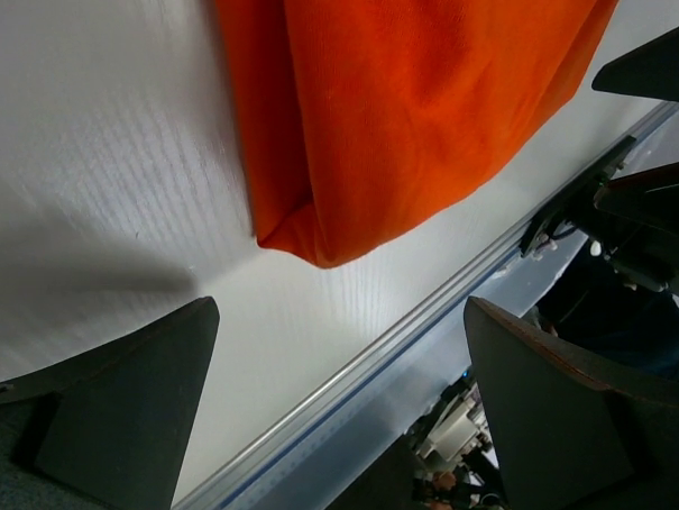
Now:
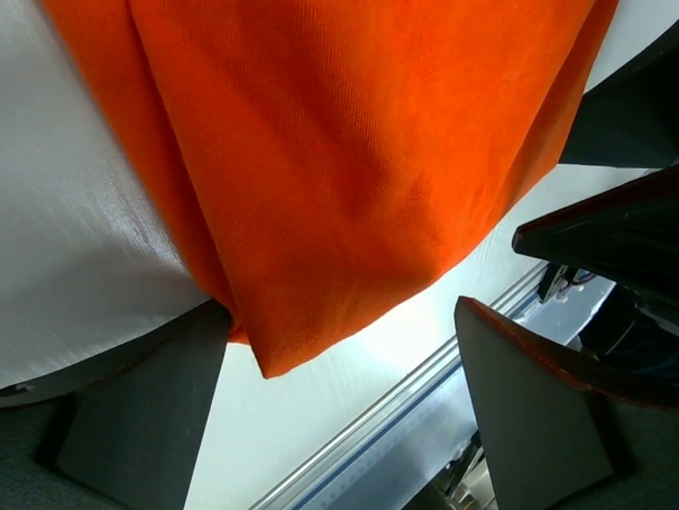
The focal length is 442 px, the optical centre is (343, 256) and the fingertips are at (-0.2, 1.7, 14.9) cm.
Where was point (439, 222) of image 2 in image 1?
[489, 126]
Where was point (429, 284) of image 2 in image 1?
[466, 195]
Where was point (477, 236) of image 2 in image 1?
[509, 153]
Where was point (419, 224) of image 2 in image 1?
[474, 122]
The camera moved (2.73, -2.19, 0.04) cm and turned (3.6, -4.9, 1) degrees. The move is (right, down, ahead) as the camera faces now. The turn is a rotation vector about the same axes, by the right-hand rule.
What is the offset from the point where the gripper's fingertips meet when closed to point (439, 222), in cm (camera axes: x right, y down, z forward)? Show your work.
Same point in image 1: (489, 126)
Lens distortion: small
Corrected for the turn = (489, 126) rotated by (-3.6, 4.9, -1) degrees = (527, 149)
Disparity in x = 527 - 439 = 88 px
Pixels from centre = 527 - 343 = 184 px
Depth = (focal length * move right - pixels from centre * move ahead) / disparity = (442 * 2.73 - 184 * 0.04) / 88 = (1206.66 - 7.36) / 88 = 1199.3 / 88 = 13.6 cm
Right of the camera = (x - centre x) * depth / focal length = (439 - 343) * 13.6 / 442 = 3.0 cm
Down from the camera = (y - centre y) * depth / focal length = (222 - 256) * 13.6 / 442 = -1.0 cm
Offset = (right, down, depth) - fingertips = (3.0, -1.0, 13.6) - (-0.2, 1.7, 14.9) = (3.2, -2.7, -1.3) cm
Between the fingers? no
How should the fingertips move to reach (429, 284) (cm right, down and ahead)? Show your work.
Same point in image 1: (466, 195)
Lens distortion: small
Corrected for the turn = (466, 195) rotated by (-3.6, 4.9, -1) degrees = (506, 219)
Disparity in x = 506 - 429 = 77 px
Pixels from centre = 506 - 343 = 163 px
Depth = (focal length * move right - pixels from centre * move ahead) / disparity = (442 * 2.73 - 163 * 0.04) / 77 = (1206.66 - 6.52) / 77 = 1200.14 / 77 = 15.6 cm
Right of the camera = (x - centre x) * depth / focal length = (429 - 343) * 15.6 / 442 = 3.0 cm
Down from the camera = (y - centre y) * depth / focal length = (284 - 256) * 15.6 / 442 = 1.0 cm
Offset = (right, down, depth) - fingertips = (3.0, 1.0, 15.6) - (-0.2, 1.7, 14.9) = (3.2, -0.7, 0.7) cm
Between the fingers? maybe
